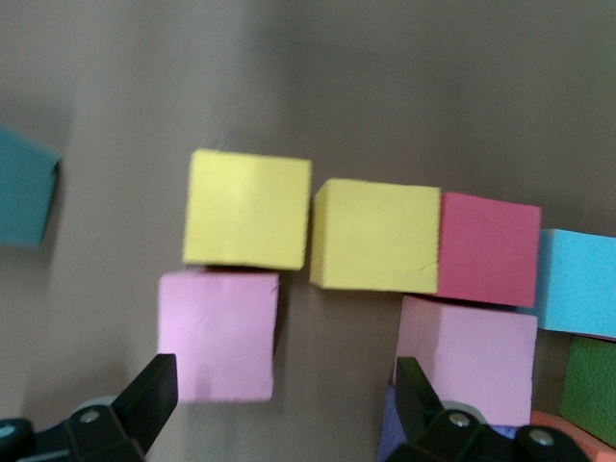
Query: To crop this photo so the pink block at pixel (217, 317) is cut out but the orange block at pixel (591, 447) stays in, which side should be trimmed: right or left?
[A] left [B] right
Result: A
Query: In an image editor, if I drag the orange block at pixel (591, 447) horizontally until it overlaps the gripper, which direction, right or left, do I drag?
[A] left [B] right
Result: A
